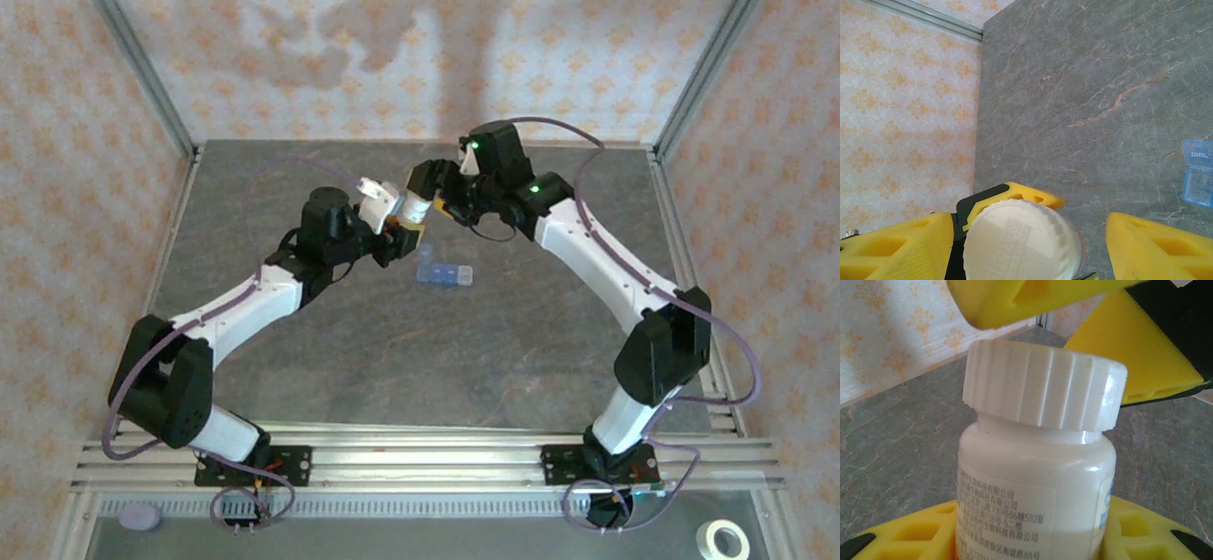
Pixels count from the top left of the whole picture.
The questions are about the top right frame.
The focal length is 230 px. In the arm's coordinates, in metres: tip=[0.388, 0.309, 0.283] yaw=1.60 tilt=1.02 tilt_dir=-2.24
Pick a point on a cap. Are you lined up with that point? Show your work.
Cap: at (1021, 242)
Going straight down, the gripper lands at: (1030, 223)
Gap right in the picture ≈ -0.002 m
Gap up in the picture ≈ -0.008 m
Picture right, in the arm's axes = (cos(yaw), sin(yaw)) = (cos(1.60), sin(1.60)) = (-0.029, 1.000)
Picture up, in the arm's axes = (-sin(yaw), cos(yaw)) = (-1.000, -0.029)
Move = gap right × picture right + gap up × picture up = -0.002 × (-0.029, 1.000) + (-0.008) × (-1.000, -0.029) = (0.008, -0.002) m
Target = tip + move = (0.388, 0.309) + (0.008, -0.002) = (0.396, 0.307) m
Distance to move = √(0.008² + (-0.002)²) = 0.008 m
Lined up (within 0.02 m)? 0.008 < 0.02, so yes
